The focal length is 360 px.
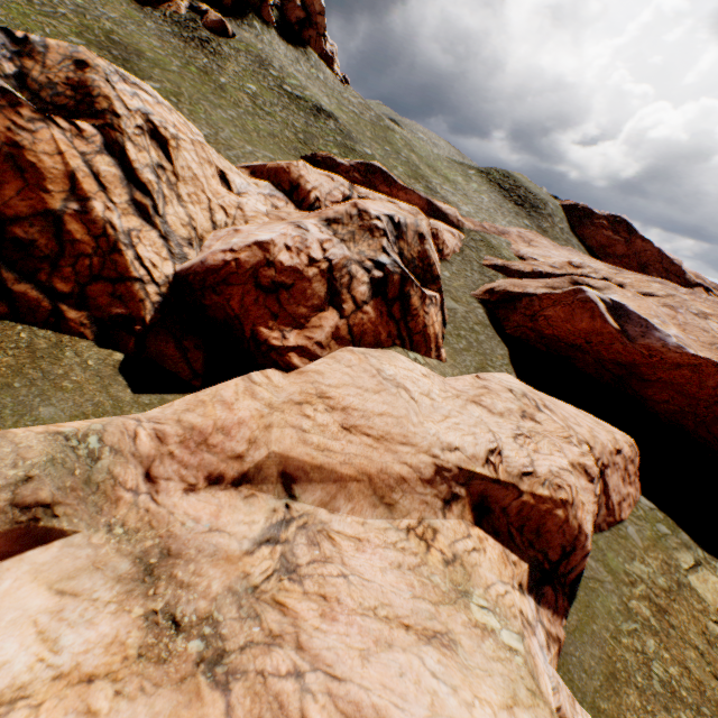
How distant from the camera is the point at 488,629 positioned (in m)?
8.59

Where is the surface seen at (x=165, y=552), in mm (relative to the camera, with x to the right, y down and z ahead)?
(-4742, 4742, 8797)

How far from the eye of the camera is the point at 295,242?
15461 millimetres

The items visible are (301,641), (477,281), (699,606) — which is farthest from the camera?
(477,281)

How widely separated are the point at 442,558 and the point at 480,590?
48.5 inches

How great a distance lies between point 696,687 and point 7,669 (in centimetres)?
2128

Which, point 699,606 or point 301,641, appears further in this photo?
point 699,606

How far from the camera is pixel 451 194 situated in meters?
47.0

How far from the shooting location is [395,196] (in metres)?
35.8

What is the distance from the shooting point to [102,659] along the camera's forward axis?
6.57 m

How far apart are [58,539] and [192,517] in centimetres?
289

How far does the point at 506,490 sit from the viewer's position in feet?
41.0

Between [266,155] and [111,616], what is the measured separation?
3377 centimetres

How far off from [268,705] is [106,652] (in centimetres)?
327

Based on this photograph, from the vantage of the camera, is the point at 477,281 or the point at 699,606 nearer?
the point at 699,606

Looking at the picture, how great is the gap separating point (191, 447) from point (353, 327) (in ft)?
27.6

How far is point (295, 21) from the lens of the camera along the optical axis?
55.9 metres

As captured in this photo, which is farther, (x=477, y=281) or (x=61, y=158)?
(x=477, y=281)

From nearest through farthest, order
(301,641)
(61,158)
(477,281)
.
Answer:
1. (301,641)
2. (61,158)
3. (477,281)

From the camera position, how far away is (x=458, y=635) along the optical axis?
793 cm

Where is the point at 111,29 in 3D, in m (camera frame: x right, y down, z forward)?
(-23.17, -30.84, 33.62)

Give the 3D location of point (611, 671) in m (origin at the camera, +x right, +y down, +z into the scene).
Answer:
(8.74, 10.79, 12.40)

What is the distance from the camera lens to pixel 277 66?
4666cm
